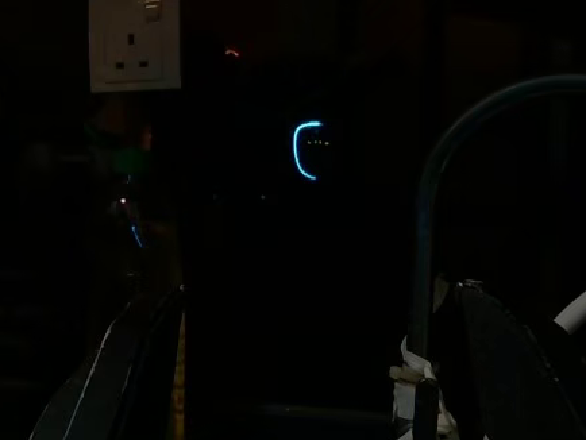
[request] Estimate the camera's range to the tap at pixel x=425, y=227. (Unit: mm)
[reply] 359 millimetres.
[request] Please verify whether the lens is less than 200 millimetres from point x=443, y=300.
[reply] No
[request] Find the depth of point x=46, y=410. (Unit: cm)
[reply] Close to 7.4 centimetres.
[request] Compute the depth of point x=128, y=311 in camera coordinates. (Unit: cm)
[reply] Estimated at 9.2 centimetres.
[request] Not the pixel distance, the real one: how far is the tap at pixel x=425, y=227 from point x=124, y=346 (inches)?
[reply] My estimate is 11.8 inches.
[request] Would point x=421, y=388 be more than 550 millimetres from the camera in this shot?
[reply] No
